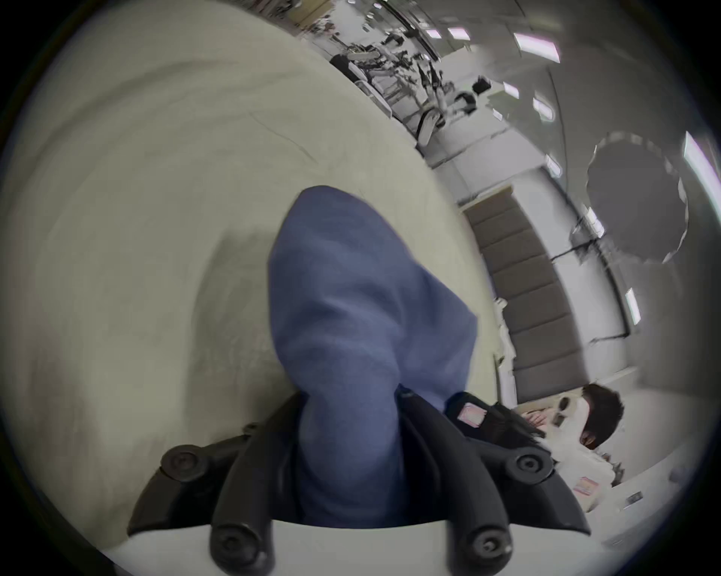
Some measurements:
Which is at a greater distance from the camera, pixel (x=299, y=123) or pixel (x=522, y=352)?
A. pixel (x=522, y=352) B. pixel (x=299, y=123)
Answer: A
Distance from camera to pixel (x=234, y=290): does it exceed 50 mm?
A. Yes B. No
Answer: A
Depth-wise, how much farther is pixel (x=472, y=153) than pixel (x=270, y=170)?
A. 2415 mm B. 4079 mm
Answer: A
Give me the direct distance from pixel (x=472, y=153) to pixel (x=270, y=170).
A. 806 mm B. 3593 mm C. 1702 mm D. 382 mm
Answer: B
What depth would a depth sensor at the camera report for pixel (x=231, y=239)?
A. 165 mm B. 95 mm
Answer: B
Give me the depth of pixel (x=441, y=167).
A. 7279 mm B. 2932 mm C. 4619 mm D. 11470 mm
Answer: B
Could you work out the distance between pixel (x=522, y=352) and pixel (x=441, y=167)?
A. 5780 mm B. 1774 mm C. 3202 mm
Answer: C
